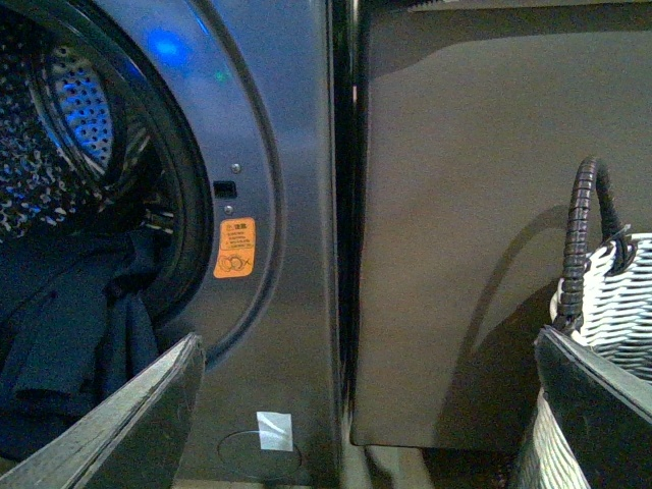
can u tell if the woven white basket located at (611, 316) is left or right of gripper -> My answer: right.
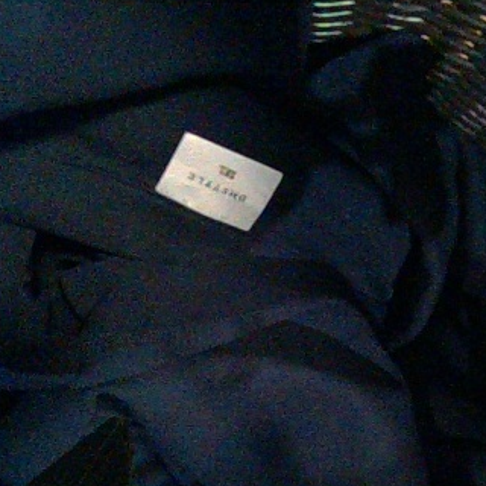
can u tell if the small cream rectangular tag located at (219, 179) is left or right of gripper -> My answer: left.
